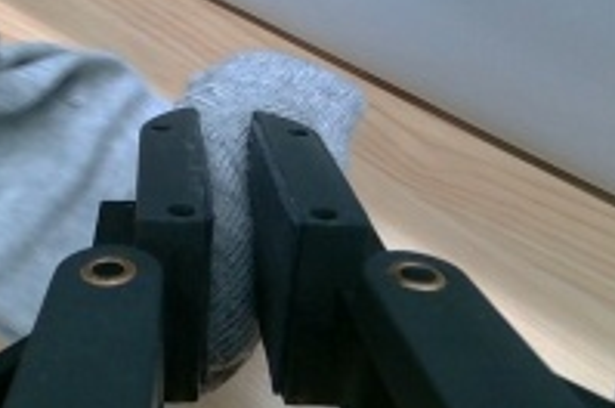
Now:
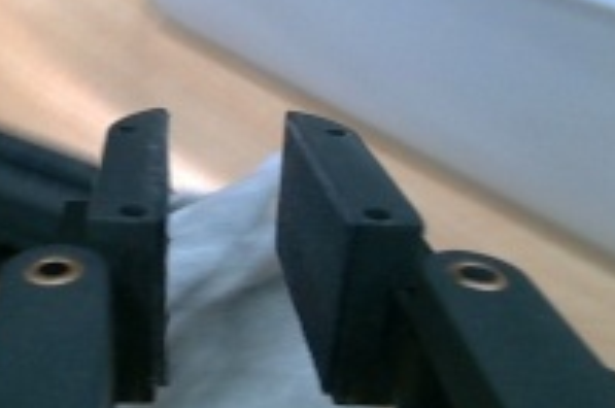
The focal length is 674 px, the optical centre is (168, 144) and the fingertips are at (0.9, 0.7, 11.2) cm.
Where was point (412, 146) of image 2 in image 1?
[306, 42]
